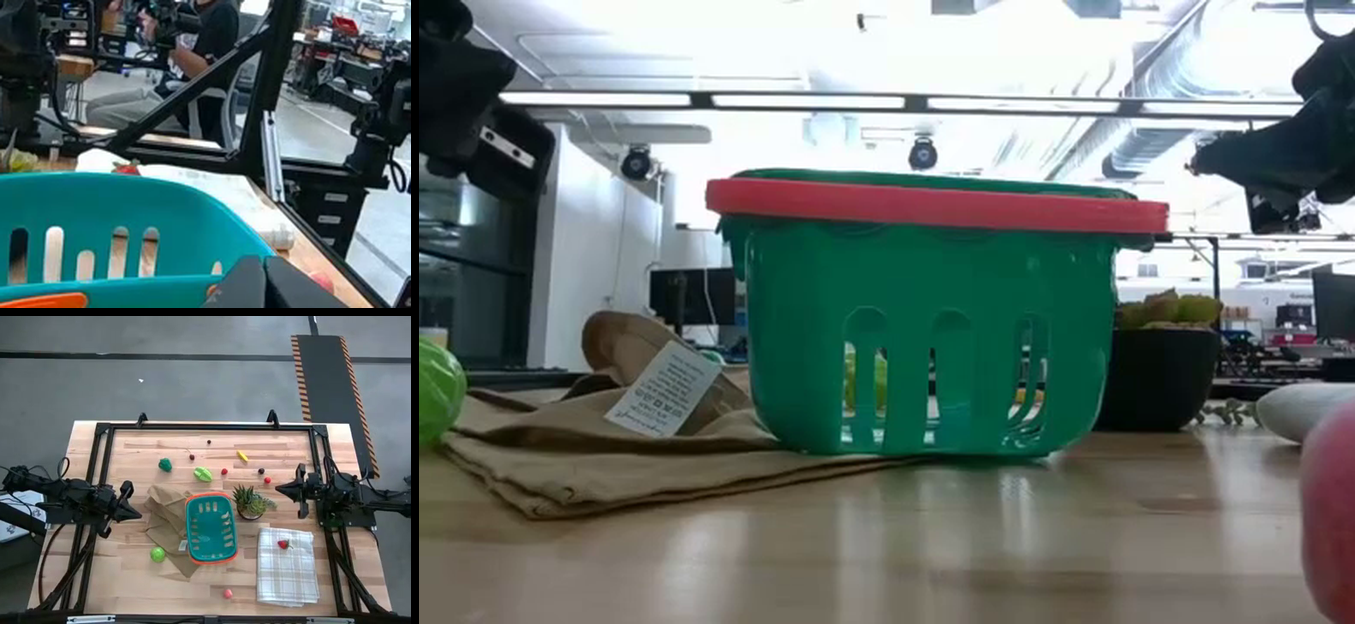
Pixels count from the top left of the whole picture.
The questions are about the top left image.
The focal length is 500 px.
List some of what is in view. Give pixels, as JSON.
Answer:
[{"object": "tupperware", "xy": [69, 276]}]

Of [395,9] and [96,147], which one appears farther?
[395,9]

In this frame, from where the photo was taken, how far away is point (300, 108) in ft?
15.118

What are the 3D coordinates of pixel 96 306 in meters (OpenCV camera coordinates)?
(-0.058, 0.081, 0.259)

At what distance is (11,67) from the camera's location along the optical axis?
26.98 inches

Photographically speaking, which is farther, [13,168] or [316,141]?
[316,141]

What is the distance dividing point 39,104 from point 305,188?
1.523 feet

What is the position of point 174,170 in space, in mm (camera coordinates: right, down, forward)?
(-43, 24, 712)

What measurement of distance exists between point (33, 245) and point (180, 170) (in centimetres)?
34.9

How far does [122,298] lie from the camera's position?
26.1cm

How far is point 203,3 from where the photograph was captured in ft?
6.374

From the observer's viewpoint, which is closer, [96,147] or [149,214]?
[149,214]

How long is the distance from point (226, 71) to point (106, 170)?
0.857ft

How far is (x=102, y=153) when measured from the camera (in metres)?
0.685

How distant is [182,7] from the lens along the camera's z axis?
1.910m

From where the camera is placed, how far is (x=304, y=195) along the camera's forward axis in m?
0.888

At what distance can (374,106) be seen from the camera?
0.870 meters
